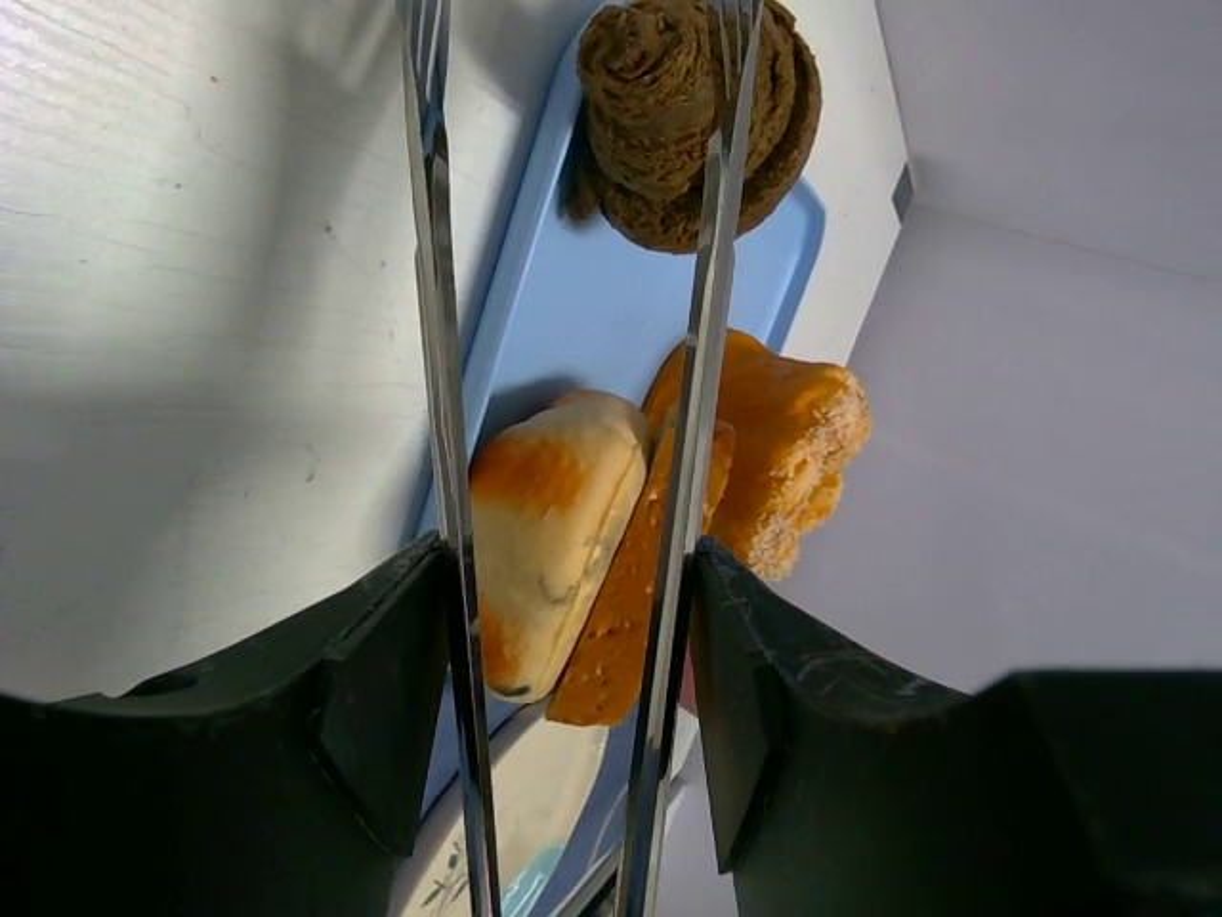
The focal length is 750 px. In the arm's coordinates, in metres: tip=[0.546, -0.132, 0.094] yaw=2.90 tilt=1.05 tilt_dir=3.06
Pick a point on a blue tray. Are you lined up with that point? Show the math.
Blue tray: at (587, 306)
Spot straight below the gripper: (310, 431)
Gap right in the image ~ 0.113 m
Gap up in the image ~ -0.024 m (measured parallel to the ground, though from here the point appears above the landing spot)
Image right, in the arm's axes = (cos(yaw), sin(yaw)) = (cos(2.90), sin(2.90)) = (-0.971, 0.239)
Image up, in the arm's axes = (-sin(yaw), cos(yaw)) = (-0.239, -0.971)
Move = gap right * image right + gap up * image up = 0.113 * (-0.971, 0.239) + (-0.024) * (-0.239, -0.971) = (-0.104, 0.050) m
Target = tip + move = (0.546, -0.132) + (-0.104, 0.050) = (0.442, -0.082) m
Length of the move = sqrt((-0.104)**2 + 0.050**2) = 0.115 m
Lined up (within 0.02 m)? 0.115 >= 0.02, so no
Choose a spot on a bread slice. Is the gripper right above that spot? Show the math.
Bread slice: at (799, 415)
Spot straight below the gripper: (310, 431)
Gap right in the image ~ 0.173 m
Gap up in the image ~ -0.086 m (measured parallel to the ground, though from here the point appears above the landing spot)
Image right, in the arm's axes = (cos(yaw), sin(yaw)) = (cos(2.90), sin(2.90)) = (-0.971, 0.239)
Image up, in the arm's axes = (-sin(yaw), cos(yaw)) = (-0.239, -0.971)
Move = gap right * image right + gap up * image up = 0.173 * (-0.971, 0.239) + (-0.086) * (-0.239, -0.971) = (-0.147, 0.125) m
Target = tip + move = (0.546, -0.132) + (-0.147, 0.125) = (0.399, -0.007) m
Length of the move = sqrt((-0.147)**2 + 0.125**2) = 0.193 m
Lined up (within 0.02 m)? 0.193 >= 0.02, so no
